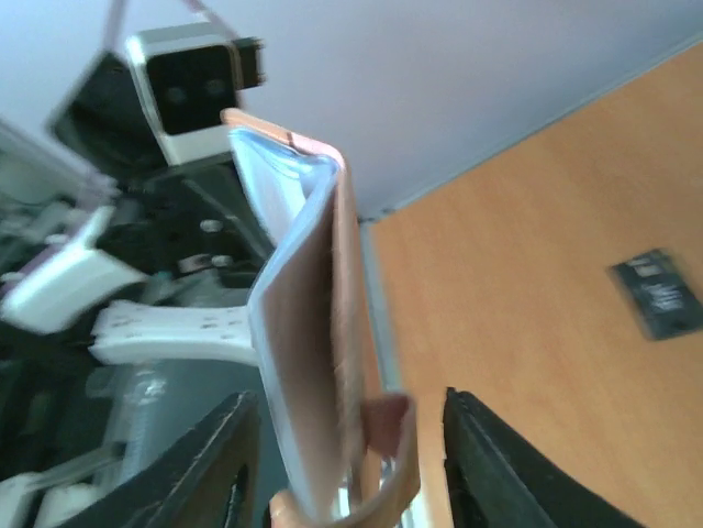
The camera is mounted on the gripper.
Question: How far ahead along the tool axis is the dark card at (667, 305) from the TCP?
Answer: 28.4 centimetres

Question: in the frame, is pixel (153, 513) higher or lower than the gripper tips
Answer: Lower

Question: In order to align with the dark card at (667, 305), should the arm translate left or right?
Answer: Right

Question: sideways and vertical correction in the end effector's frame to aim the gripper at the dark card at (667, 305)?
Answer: Right by 30.4 centimetres, down by 14.6 centimetres

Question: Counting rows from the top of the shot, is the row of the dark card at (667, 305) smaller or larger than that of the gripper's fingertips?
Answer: Smaller

